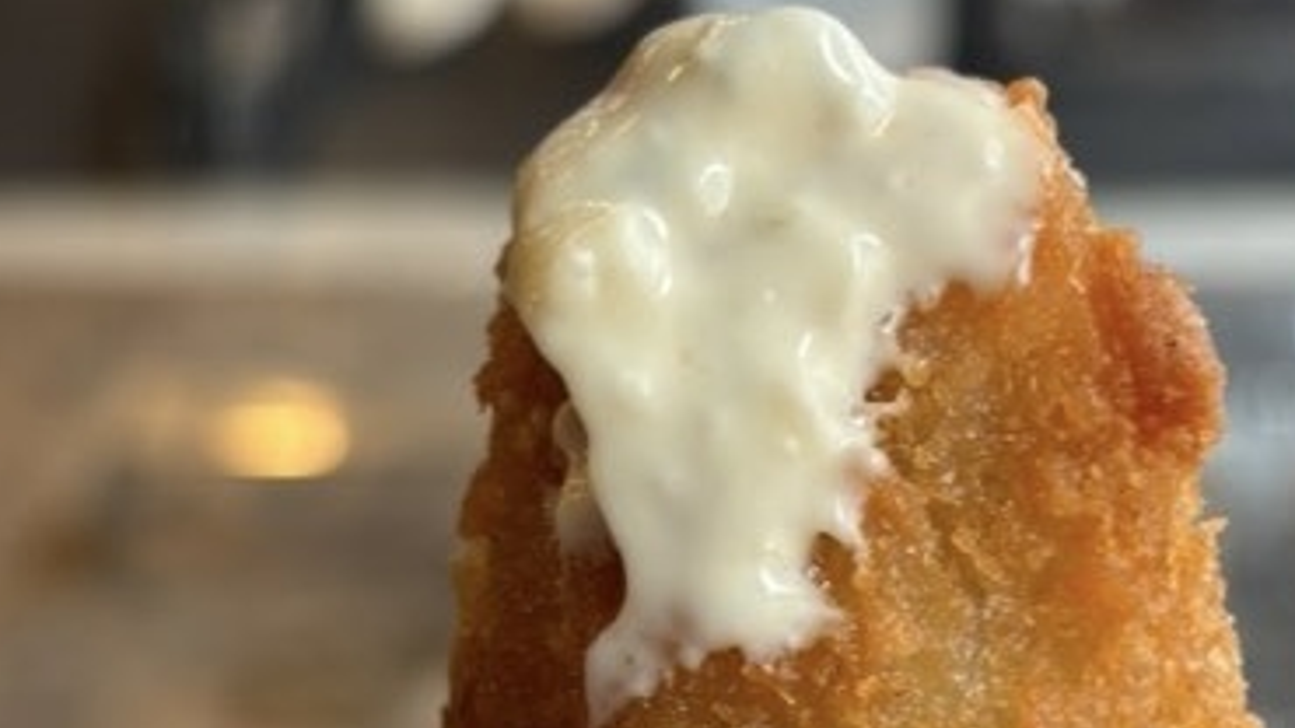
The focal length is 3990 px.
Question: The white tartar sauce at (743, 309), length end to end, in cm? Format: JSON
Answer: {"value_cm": 3.0}

